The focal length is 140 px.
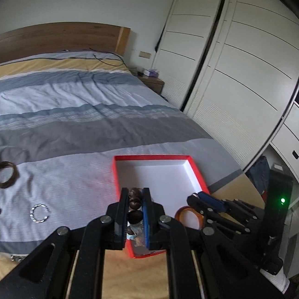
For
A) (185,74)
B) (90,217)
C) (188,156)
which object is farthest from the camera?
(185,74)

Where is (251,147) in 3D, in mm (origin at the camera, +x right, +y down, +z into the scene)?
(821, -26, 916)

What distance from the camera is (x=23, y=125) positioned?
0.994ft

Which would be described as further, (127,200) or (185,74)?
(185,74)

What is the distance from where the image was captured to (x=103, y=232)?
65mm

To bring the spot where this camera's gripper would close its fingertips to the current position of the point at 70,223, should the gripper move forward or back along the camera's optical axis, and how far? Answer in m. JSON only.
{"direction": "forward", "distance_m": 0.062}

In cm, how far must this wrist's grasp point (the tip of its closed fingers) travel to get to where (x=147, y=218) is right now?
4.8

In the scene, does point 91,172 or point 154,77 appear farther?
point 154,77

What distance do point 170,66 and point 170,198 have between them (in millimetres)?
1679

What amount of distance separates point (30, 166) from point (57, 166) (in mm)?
71

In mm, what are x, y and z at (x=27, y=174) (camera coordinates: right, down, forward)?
(-261, 53, 215)

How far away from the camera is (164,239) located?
6.8 centimetres

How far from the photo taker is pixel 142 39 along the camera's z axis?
1.43 m

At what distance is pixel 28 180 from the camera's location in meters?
0.21

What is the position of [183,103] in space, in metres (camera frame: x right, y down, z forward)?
(0.387, -0.507, 1.491)

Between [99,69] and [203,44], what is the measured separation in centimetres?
105.1

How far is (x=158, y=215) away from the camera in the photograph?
86mm

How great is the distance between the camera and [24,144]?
0.857ft

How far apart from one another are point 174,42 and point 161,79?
554mm

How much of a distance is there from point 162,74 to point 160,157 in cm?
166.1

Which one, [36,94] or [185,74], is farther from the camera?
[185,74]

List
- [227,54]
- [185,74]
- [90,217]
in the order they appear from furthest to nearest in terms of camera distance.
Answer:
[185,74] → [227,54] → [90,217]

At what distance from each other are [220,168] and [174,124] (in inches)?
9.81

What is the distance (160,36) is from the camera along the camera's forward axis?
149.3cm

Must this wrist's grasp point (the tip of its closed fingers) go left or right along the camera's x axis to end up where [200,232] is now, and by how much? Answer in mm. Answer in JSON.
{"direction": "right", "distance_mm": 44}

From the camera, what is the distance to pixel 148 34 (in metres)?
1.41

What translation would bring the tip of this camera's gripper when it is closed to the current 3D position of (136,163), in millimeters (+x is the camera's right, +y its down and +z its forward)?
(-17, -8, 193)
